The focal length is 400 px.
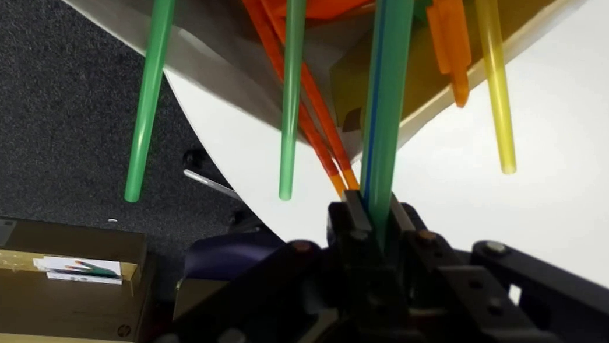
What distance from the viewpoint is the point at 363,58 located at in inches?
10.28

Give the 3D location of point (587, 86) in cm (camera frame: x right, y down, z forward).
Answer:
(21.8, -6.6, 31.6)

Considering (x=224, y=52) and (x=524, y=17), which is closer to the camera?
(x=524, y=17)

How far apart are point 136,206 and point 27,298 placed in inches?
21.69

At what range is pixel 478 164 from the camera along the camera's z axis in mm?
375

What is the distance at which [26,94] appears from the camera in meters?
1.14

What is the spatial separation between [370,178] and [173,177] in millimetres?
1373

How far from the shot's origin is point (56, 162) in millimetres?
1344

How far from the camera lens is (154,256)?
1771 millimetres

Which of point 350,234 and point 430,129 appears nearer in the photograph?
point 350,234

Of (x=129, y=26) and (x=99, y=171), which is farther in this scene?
(x=99, y=171)

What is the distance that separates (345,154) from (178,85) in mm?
150

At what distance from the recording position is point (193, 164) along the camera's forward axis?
133.1 cm

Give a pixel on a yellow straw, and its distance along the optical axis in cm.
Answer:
[496,82], 17.8 cm

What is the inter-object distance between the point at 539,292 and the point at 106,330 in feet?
5.67

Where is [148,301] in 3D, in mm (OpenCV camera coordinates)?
(-665, 555, 1677)

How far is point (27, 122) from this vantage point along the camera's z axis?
121.6 centimetres

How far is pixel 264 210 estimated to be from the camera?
1.333ft
